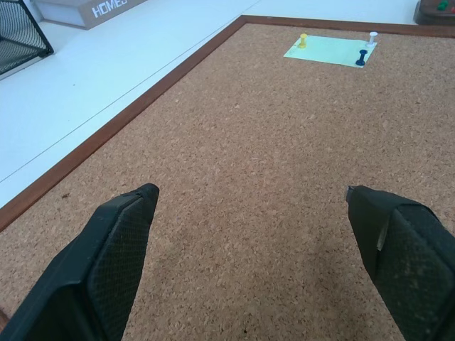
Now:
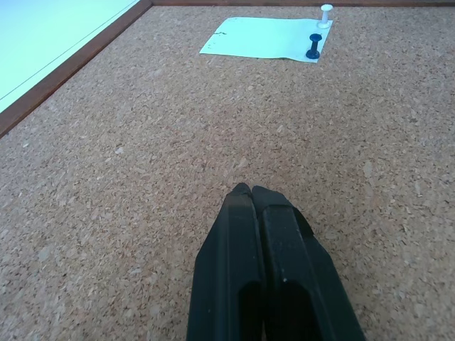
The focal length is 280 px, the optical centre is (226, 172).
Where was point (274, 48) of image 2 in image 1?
[334, 57]
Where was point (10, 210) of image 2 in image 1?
[177, 130]
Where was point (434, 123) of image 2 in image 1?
[429, 105]
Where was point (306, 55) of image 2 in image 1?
[356, 63]
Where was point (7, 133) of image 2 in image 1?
[163, 94]
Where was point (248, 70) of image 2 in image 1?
[316, 69]
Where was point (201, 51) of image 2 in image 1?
[284, 55]
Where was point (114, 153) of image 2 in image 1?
[234, 107]
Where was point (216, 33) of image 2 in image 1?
[294, 44]
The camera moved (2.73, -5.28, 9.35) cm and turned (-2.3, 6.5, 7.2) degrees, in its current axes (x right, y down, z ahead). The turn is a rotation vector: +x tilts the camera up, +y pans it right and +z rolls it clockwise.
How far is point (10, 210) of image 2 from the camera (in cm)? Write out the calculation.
In image 1: (177, 130)
Lens distortion: small
Without the rotation = (177, 130) rotated by (2.3, -6.5, -7.2) degrees = (137, 126)
Parallax in x = 137 - 10 = 127 px
Pixels from centre = 137 - 226 = -89 px
Depth = (focal length * move right - pixels from centre * move ahead) / parallax = (280 * 2.73 - (-89) * 9.35) / 127 = (764.4 - (-832.15)) / 127 = 1596.55 / 127 = 12.6 cm
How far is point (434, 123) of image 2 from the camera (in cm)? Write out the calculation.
In image 1: (429, 105)
Lens distortion: small
Without the rotation = (429, 105) rotated by (2.3, -6.5, -7.2) degrees = (376, 76)
Parallax in x = 376 - 434 = -58 px
Pixels from centre = 376 - 226 = 150 px
Depth = (focal length * move right - pixels from centre * move ahead) / parallax = (280 * 2.73 - 150 * 9.35) / (-58) = (764.4 - 1402.5) / (-58) = -638.1 / (-58) = 11.0 cm
